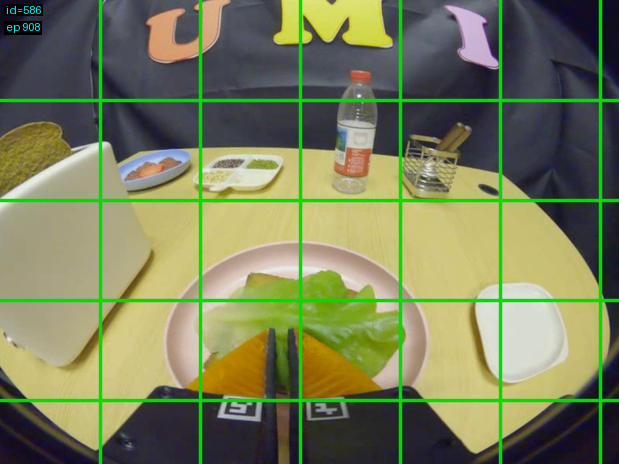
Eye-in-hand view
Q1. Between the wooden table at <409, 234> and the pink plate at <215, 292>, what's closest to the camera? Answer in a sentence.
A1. The pink plate sits closer.

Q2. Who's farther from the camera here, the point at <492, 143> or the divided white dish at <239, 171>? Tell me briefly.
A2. the point at <492, 143>

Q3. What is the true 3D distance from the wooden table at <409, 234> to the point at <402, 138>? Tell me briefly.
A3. Roughly 521 millimetres in a straight line.

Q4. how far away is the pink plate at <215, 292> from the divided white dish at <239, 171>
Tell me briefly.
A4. ~295 millimetres

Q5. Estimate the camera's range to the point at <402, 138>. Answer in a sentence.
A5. I'd estimate 684 millimetres.

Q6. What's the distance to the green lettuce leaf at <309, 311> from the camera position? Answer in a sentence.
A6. I'd say 158 millimetres.

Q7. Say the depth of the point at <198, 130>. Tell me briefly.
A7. Around 676 millimetres.

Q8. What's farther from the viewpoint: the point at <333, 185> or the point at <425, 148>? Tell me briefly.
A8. Farther: the point at <333, 185>

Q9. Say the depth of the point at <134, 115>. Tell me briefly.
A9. 614 millimetres.

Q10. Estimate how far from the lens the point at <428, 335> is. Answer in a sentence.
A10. I'd say 161 millimetres.

